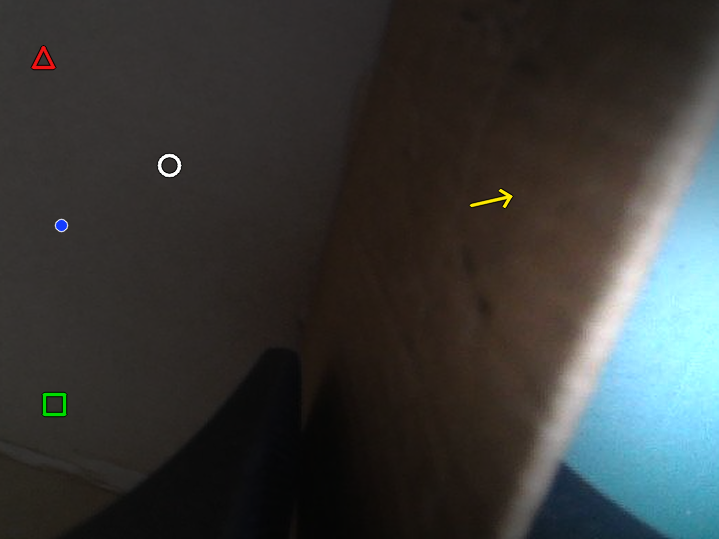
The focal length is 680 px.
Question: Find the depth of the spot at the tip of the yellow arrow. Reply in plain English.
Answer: Depth: 7.0cm.

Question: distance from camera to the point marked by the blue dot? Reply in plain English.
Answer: Its depth is about 16.3cm.

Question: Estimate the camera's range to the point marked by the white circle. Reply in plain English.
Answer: Roughly 16.0cm from the viewpoint.

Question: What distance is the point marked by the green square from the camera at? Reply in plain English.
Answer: Roughly 17.4cm.

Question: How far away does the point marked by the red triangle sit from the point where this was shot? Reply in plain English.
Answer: Roughly 15.4cm from the viewpoint.

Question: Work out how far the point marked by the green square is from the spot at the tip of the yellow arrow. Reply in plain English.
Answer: Somewhere around 14.5cm.

